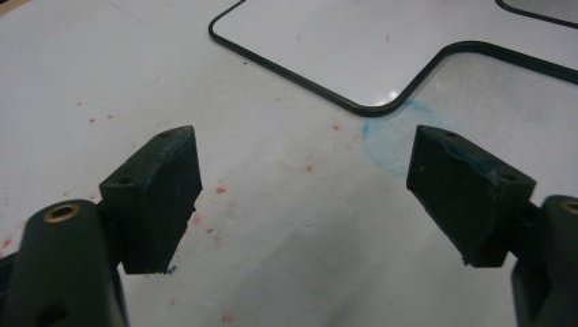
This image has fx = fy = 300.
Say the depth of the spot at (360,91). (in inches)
6.6 in
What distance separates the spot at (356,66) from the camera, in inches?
7.0 in
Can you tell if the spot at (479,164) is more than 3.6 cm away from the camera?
Yes
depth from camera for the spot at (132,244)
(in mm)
73 mm
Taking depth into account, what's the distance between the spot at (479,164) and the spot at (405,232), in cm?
5.6 cm
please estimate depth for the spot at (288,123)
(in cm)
16.7 cm
